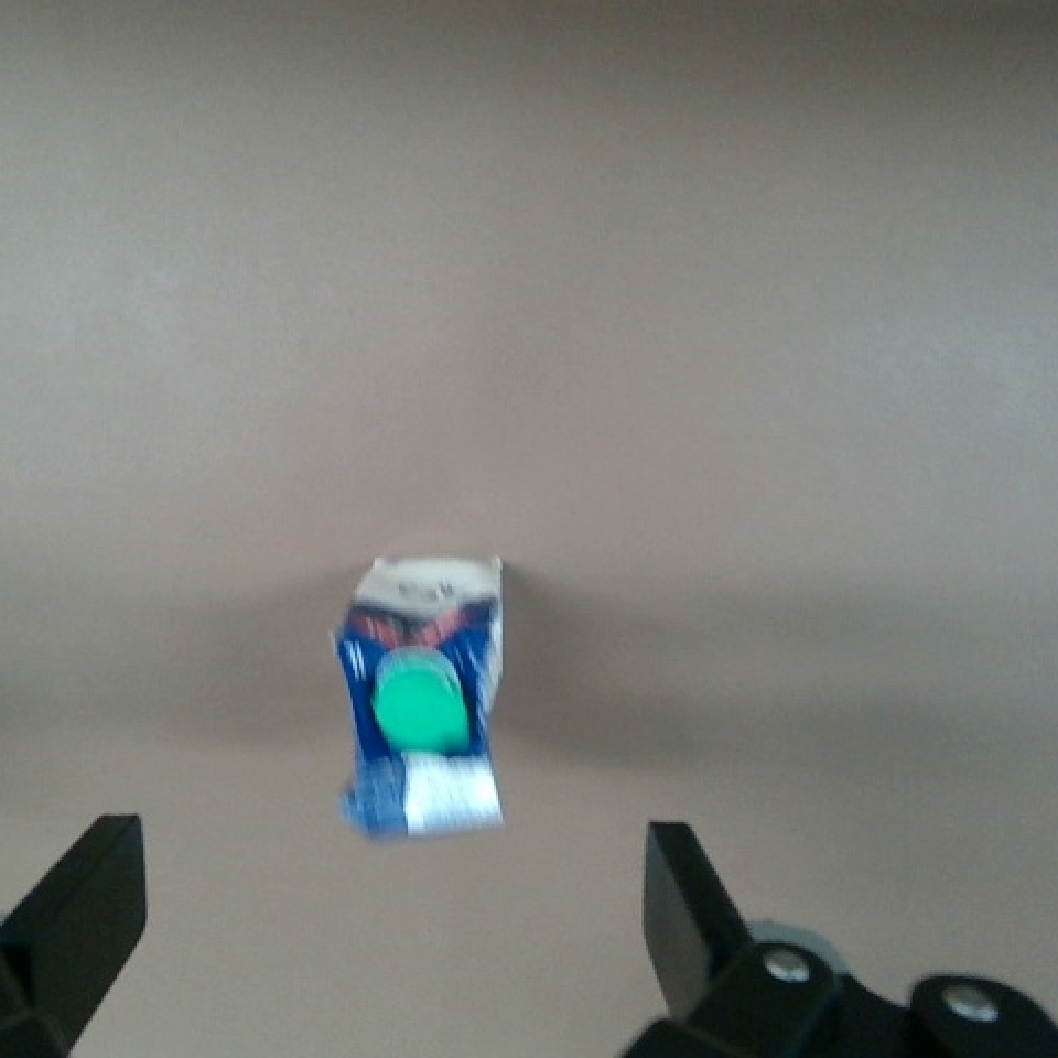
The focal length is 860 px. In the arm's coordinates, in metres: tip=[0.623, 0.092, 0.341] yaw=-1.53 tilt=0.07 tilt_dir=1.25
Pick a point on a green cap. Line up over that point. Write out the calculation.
Green cap: at (422, 715)
Going straight down, the gripper lands at: (451, 661)
Offset right in the picture ≈ -0.011 m
Offset up in the picture ≈ -0.019 m
Picture right, in the arm's axes = (cos(yaw), sin(yaw)) = (cos(-1.53), sin(-1.53)) = (0.041, -0.999)
Picture up, in the arm's axes = (-sin(yaw), cos(yaw)) = (0.999, 0.041)
Move = offset right * picture right + offset up * picture up = -0.011 * (0.041, -0.999) + (-0.019) * (0.999, 0.041) = (-0.019, 0.010) m
Goal = tip + move = (0.623, 0.092) + (-0.019, 0.010) = (0.604, 0.102) m
Length of the move = sqrt((-0.019)^2 + 0.010^2) = 0.021 m
Lined up already (within 0.02 m)? 0.021 >= 0.02, so no
